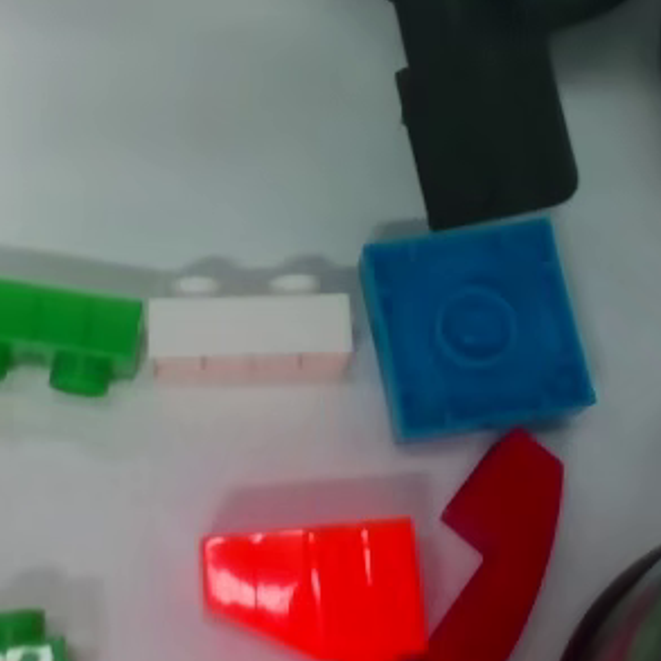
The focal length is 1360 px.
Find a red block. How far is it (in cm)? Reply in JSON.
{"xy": [332, 589], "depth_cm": 19.8}
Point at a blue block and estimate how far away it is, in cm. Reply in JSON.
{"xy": [472, 325], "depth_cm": 21.8}
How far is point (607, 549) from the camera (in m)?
0.217
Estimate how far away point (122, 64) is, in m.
0.239
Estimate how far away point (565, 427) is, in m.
0.223
